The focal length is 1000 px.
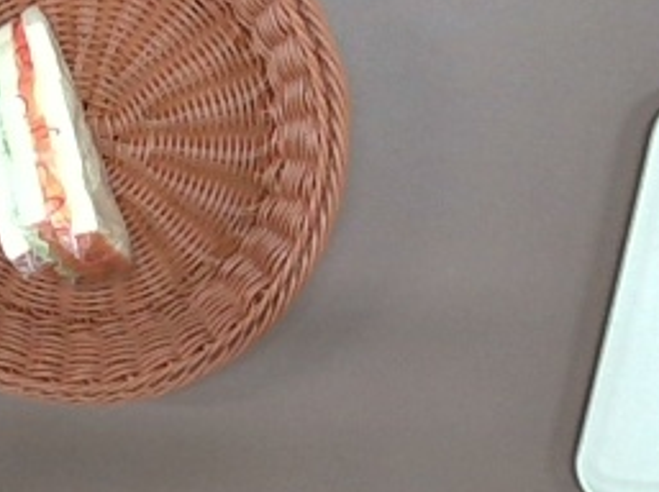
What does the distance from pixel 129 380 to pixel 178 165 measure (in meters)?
0.130

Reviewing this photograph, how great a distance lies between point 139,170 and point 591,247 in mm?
274

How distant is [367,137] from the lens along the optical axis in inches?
23.79

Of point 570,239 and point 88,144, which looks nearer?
point 88,144

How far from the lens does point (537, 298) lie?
632 millimetres

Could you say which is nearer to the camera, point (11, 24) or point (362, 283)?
point (11, 24)

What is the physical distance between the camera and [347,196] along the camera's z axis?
0.608m

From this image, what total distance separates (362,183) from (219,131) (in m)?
0.091

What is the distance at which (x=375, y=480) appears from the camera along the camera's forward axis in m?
0.640

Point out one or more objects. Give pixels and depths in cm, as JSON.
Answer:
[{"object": "reddish-brown wicker basket", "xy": [229, 267], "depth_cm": 59.2}, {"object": "sandwich", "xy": [44, 149], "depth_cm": 48.9}]

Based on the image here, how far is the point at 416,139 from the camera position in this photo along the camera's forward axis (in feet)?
1.995

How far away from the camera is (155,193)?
590mm

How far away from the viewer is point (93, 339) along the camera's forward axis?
1.920 ft

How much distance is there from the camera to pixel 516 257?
626mm

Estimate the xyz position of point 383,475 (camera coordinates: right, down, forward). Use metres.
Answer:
(0.034, 0.148, 0.639)

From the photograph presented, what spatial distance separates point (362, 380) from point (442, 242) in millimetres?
97

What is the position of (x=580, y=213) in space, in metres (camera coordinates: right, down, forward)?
(0.146, -0.017, 0.627)

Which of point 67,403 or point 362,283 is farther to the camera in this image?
point 362,283
